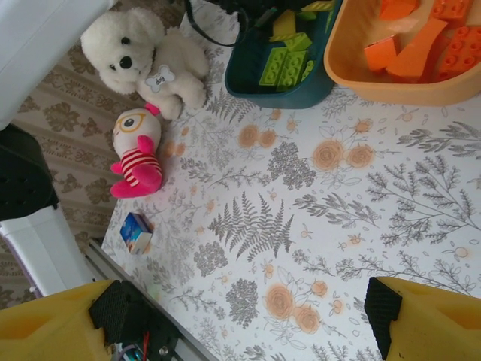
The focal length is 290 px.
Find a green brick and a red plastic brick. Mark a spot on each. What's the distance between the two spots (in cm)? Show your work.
Green brick: pixel (273, 68), depth ≈ 45.8 cm
Red plastic brick: pixel (461, 58), depth ≈ 28.9 cm
Gap across the image ≈ 17.9 cm
Depth gap = 45.8 - 28.9 = 16.9 cm
Total distance = √(gap across the image² + depth gap²) = √(17.9² + 16.9²) = 24.6 cm
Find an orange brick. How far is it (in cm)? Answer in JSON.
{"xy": [381, 52], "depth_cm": 33.2}
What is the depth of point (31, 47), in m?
0.242
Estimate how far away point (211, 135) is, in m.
0.537
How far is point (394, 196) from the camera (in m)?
0.311
